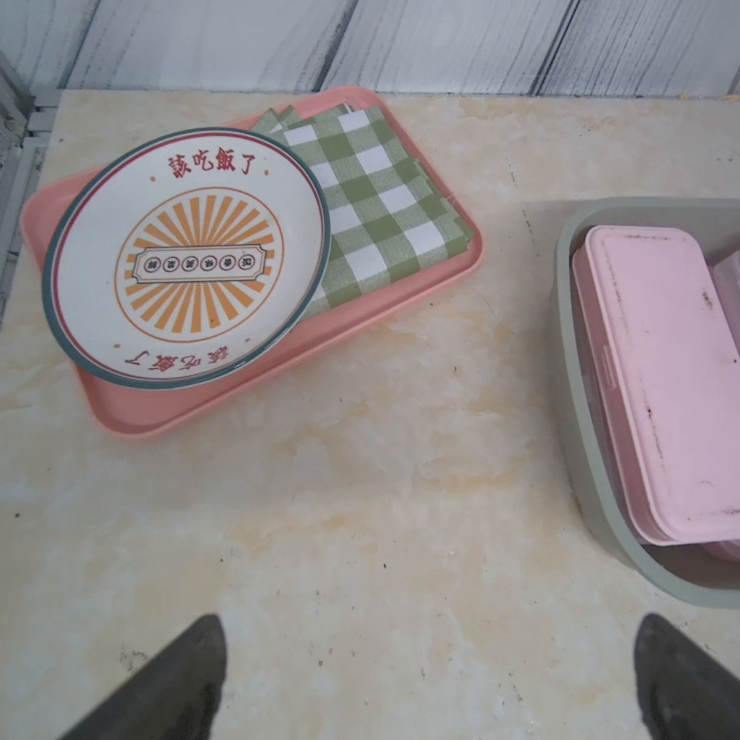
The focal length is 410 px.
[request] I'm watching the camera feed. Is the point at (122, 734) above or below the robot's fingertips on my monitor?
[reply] The point at (122, 734) appears below the robot's fingertips in the image.
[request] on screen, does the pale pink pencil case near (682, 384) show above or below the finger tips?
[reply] In the photo, the pale pink pencil case near (682, 384) is above the finger tips.
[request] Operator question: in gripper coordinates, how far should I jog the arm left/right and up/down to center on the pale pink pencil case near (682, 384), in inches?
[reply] In the tool frame, pointing the fingers straight at the pale pink pencil case near (682, 384) calls for a shift of 6.5 inches to the right and 1.0 inches down.
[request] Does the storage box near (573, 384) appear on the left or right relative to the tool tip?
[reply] Right, as far as I can tell.
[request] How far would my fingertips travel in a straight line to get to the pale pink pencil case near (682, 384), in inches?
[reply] About 9.2 inches from the pale pink pencil case near (682, 384).
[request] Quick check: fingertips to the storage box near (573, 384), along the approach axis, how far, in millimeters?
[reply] It's 153 millimeters.
